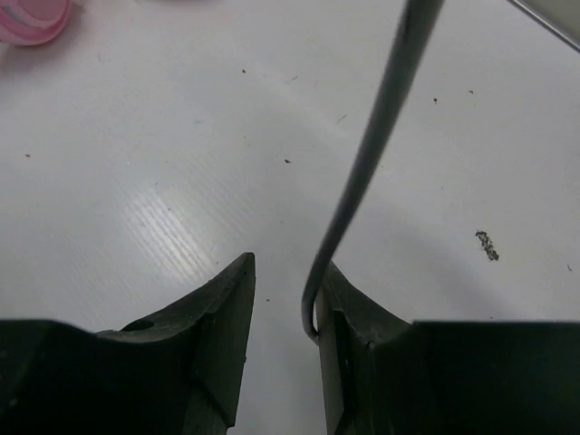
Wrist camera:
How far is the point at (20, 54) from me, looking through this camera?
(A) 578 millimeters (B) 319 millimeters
(B) 319 millimeters
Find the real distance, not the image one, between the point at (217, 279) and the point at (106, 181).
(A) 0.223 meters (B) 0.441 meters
(A) 0.223 meters
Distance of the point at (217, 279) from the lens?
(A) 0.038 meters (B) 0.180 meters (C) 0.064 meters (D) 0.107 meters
(D) 0.107 meters
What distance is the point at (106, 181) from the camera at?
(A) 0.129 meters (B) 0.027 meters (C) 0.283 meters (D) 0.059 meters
(C) 0.283 meters
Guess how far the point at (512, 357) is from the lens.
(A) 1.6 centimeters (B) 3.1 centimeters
(B) 3.1 centimeters
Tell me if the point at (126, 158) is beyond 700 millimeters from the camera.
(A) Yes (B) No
(B) No
